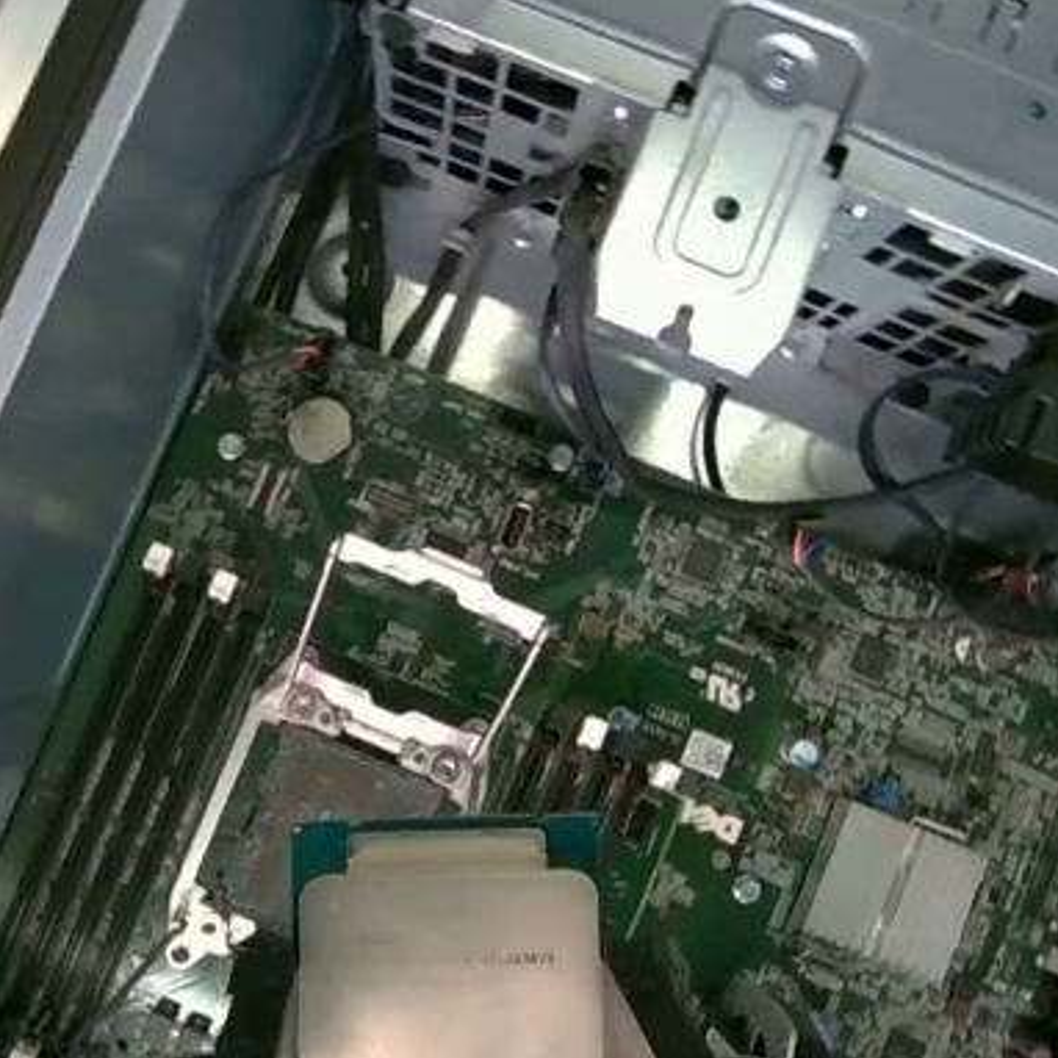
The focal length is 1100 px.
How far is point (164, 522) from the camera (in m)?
0.336
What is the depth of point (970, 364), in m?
0.325
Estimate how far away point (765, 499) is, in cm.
34.8
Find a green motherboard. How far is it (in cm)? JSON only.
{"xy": [840, 796], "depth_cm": 32.7}
